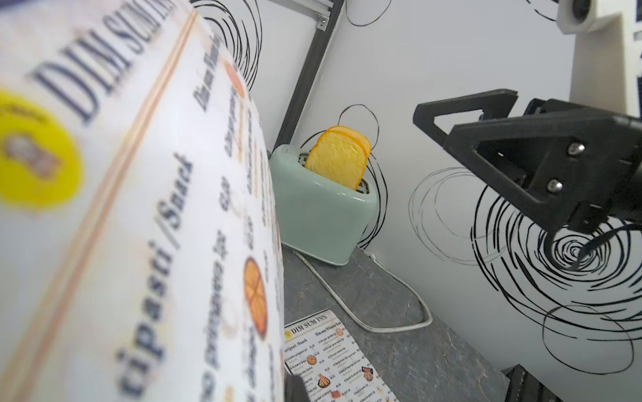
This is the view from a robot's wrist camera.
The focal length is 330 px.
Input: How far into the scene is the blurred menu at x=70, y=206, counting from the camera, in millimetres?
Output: 47 mm
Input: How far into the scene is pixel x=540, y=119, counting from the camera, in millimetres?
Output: 200 mm
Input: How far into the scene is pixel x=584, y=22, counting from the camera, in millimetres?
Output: 220 mm
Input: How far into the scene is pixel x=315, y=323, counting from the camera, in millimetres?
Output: 551 mm
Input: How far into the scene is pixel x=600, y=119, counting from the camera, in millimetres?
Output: 193 mm
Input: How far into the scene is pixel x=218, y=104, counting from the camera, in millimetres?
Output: 88 mm
